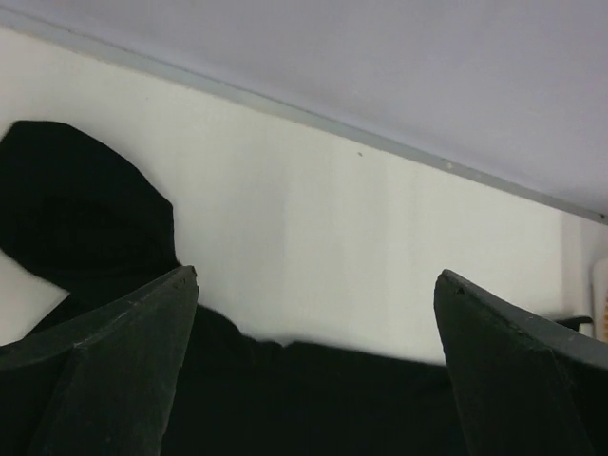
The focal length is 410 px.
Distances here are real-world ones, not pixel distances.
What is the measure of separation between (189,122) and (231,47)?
5.4cm

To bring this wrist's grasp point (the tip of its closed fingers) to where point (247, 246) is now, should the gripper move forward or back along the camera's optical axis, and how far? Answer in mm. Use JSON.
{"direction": "forward", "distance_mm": 131}

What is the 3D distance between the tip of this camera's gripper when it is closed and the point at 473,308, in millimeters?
58

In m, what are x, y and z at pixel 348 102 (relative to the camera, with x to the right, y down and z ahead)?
(0.034, -0.095, 0.310)

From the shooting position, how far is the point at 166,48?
0.258m

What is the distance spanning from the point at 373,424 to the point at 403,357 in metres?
0.058

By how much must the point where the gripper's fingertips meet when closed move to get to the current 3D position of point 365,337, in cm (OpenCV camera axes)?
(4.5, 6.6, 17.1)

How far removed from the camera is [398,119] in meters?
0.336

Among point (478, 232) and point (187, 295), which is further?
point (478, 232)

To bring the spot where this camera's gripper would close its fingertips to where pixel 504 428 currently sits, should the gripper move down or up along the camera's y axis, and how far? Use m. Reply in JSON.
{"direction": "down", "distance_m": 0.027}

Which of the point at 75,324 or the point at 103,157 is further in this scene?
the point at 103,157

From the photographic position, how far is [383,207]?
34.8 centimetres

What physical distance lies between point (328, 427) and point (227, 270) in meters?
0.133

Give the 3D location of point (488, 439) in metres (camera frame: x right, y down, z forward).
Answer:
(0.046, 0.053, 0.101)

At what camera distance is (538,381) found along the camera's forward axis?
0.078 metres

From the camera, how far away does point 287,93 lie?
0.301m

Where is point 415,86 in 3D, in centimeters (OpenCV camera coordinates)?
(7.9, -9.9, 28.6)

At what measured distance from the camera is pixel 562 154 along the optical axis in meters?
0.382

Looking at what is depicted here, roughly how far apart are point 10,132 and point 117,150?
0.052 meters

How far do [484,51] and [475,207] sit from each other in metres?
0.201

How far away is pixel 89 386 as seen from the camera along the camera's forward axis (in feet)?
0.265

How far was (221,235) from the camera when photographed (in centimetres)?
27.2

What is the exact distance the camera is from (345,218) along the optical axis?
12.81 inches

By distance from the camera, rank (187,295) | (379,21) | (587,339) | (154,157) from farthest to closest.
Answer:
(154,157) → (379,21) → (187,295) → (587,339)

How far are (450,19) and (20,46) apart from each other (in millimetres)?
236

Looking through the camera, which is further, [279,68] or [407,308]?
[407,308]

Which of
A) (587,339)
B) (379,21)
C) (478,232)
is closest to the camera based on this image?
(587,339)
